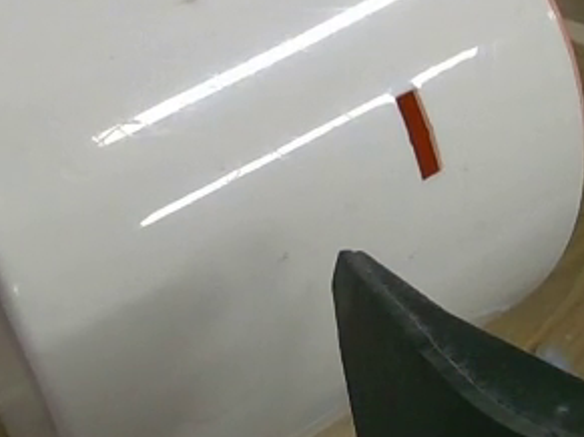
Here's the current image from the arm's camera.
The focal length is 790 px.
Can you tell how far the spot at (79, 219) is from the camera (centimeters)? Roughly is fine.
16 centimeters, roughly.
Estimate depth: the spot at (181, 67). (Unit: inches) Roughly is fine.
7 inches.
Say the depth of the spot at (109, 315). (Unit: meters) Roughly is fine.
Its depth is about 0.16 meters.
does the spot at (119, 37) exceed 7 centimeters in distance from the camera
Yes
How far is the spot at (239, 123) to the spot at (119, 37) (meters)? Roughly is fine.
About 0.03 meters apart.
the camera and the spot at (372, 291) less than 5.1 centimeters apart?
No
